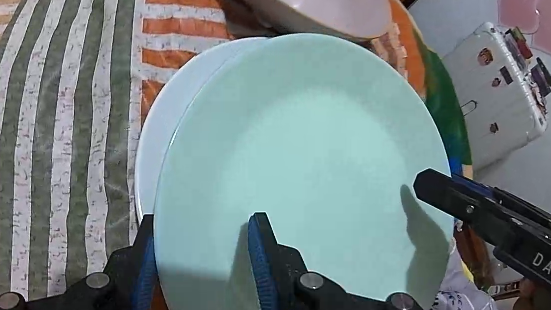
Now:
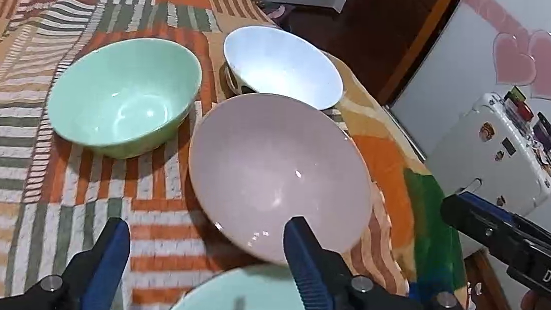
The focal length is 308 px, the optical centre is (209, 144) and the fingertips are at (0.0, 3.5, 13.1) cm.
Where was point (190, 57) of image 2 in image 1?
out of view
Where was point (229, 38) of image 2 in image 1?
out of view
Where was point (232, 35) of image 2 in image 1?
out of view
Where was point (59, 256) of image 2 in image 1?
[61, 28]
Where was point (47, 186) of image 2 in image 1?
out of view
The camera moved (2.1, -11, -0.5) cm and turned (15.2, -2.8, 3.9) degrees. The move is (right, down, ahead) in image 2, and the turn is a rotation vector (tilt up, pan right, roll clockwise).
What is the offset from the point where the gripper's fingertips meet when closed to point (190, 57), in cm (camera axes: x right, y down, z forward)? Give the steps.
Same point in image 1: out of view, so can't triangulate
Estimated depth ≈ 28.0 cm
Right of the camera ≈ -1.8 cm
Down from the camera ≈ -8.1 cm
Offset = (right, down, depth) - fingertips = (-1.8, -8.1, 28.0) - (0.0, 3.5, 13.1) = (-1.8, -11.6, 14.9) cm
Would closing now pinch that exact spot? no
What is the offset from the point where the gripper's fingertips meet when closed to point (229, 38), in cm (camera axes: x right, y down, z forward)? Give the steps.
Same point in image 1: out of view, so can't triangulate
Estimated depth ≈ 33.5 cm
Right of the camera ≈ 2.3 cm
Down from the camera ≈ -12.1 cm
Offset = (right, down, depth) - fingertips = (2.3, -12.1, 33.5) - (0.0, 3.5, 13.1) = (2.3, -15.6, 20.4) cm
Would closing now pinch that exact spot? no
